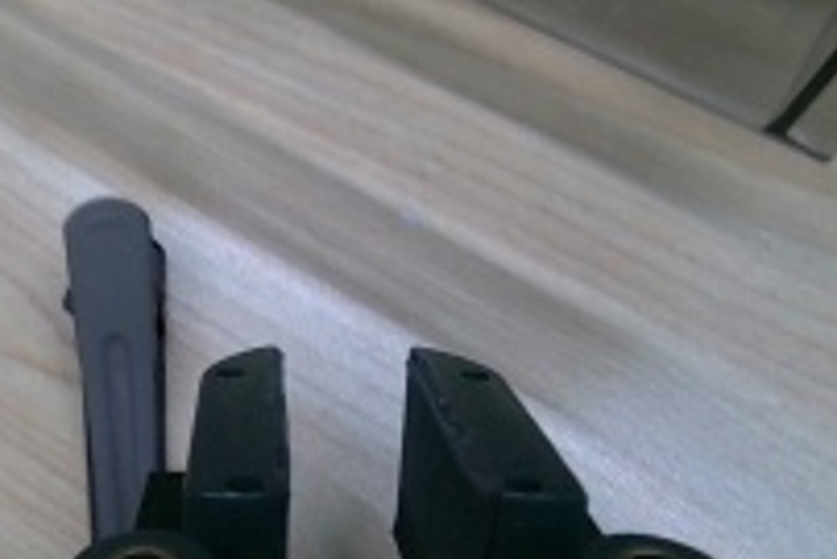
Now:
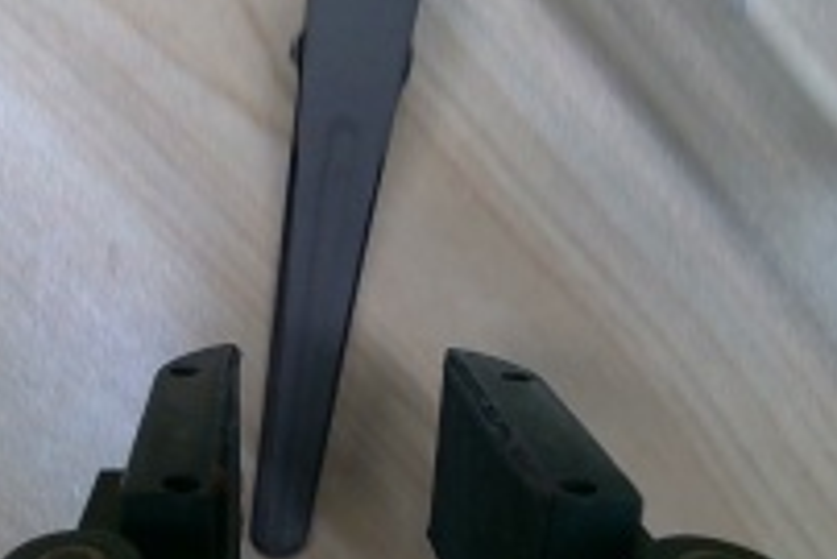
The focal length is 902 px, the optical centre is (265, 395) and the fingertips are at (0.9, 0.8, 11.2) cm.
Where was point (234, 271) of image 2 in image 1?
[48, 504]
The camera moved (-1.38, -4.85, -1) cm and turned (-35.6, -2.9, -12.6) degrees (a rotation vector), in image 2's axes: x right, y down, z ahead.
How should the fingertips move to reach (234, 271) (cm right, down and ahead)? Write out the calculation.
Same point in image 1: (48, 504)
Lens distortion: small
Without the rotation = (48, 504) rotated by (35.6, 2.9, 12.6) degrees = (116, -148)
Shift in y = -148 - 271 = -419 px
Pixels from centre = -148 - 395 = -543 px
Depth = (focal length * move down - pixels from centre * move ahead) / shift = (902 * (-4.85) - (-543) * (-1)) / (-419) = (-4374.7 - 543) / (-419) = -4917.7 / (-419) = 11.7 cm
Right of the camera = (x - centre x) * depth / focal length = (234 - 265) * 11.7 / 902 = -0.4 cm
Down from the camera = (y - centre y) * depth / focal length = (271 - 395) * 11.7 / 902 = -1.6 cm
From the fingertips = (right, down, depth) - fingertips = (-0.4, -1.6, 11.7) - (0.9, 0.8, 11.2) = (-1.3, -2.4, 0.5) cm
Would closing now pinch that exact spot? no
